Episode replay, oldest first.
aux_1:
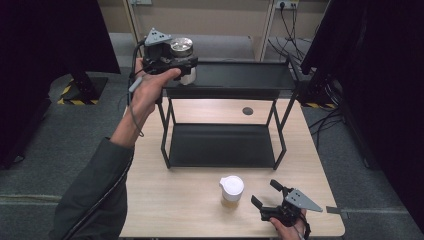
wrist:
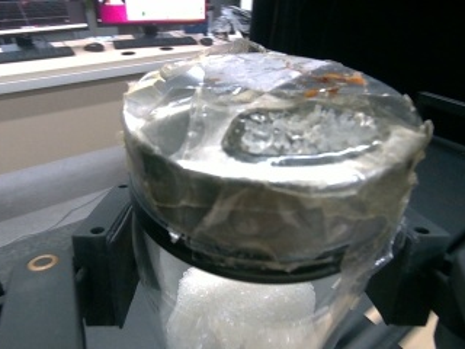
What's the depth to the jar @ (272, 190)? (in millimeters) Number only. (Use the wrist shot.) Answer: 49
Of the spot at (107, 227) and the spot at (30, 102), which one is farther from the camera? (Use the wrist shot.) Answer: spot at (30, 102)
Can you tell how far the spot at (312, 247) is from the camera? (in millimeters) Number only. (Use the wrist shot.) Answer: 56
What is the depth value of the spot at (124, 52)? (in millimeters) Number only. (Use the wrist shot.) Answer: 1542
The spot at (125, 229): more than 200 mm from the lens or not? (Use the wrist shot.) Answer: no
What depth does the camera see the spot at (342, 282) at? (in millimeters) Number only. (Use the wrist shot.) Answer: 65
